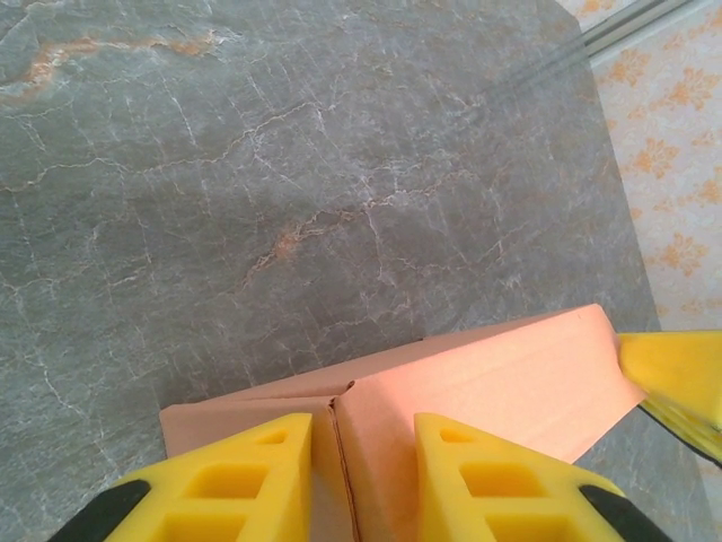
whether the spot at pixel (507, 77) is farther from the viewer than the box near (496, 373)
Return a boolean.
True

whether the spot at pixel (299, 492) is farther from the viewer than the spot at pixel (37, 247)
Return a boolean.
False

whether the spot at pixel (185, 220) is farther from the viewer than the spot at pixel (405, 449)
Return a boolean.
True

